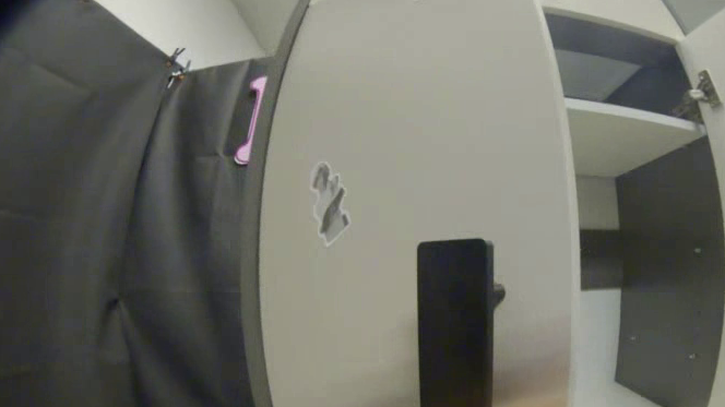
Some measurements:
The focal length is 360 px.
Q1. Is the point at x=322, y=227 or the point at x=484, y=349 the nearer one?
A1. That would be the point at x=484, y=349.

Q2. Is the point at x=430, y=378 or the point at x=283, y=324 the nearer one?
A2. That would be the point at x=430, y=378.

Q3. Is the point at x=485, y=175 or the point at x=312, y=162 the nearer one?
A3. That would be the point at x=485, y=175.

Q4. Along the viewing direction, how far away is the point at x=419, y=108? Answer in meters.
A4. About 0.207 m.

Q5. I need the actual distance from the point at x=283, y=324 to the point at x=485, y=175, not the on-screen one. Answer in meters.
A5. Approximately 0.164 m.

